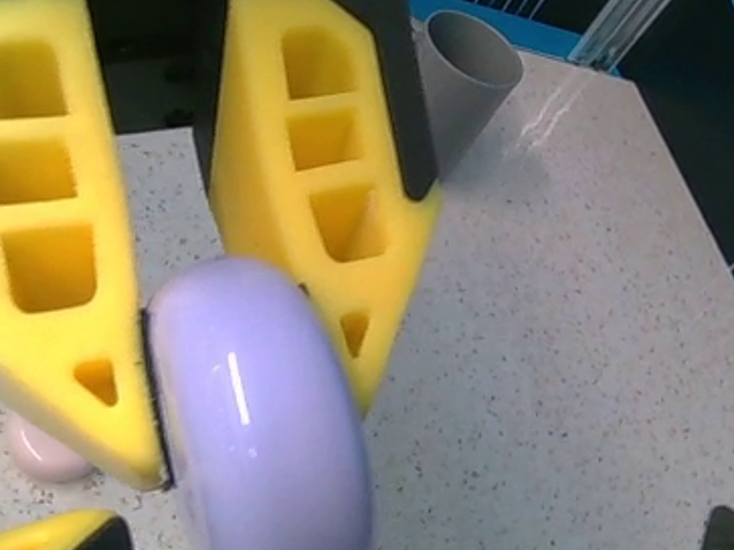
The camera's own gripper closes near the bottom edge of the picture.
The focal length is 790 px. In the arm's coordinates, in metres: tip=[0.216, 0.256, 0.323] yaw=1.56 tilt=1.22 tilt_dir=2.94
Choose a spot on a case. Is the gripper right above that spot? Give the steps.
Case: at (261, 449)
Where the gripper would land: below the picture
Gap right in the picture ~ -0.022 m
Gap up in the picture ~ 0.005 m
Picture right, in the arm's axes = (cos(yaw), sin(yaw)) = (cos(1.56), sin(1.56)) = (0.011, 1.000)
Picture up, in the arm's axes = (-sin(yaw), cos(yaw)) = (-1.000, 0.011)
Move = gap right * picture right + gap up * picture up = -0.022 * (0.011, 1.000) + 0.005 * (-1.000, 0.011) = (-0.005, -0.022) m
Goal = tip + move = (0.216, 0.256) + (-0.005, -0.022) = (0.211, 0.234) m
Distance to move = sqrt((-0.005)**2 + (-0.022)**2) = 0.023 m
Lined up (within 0.02 m)? 0.023 >= 0.02, so no
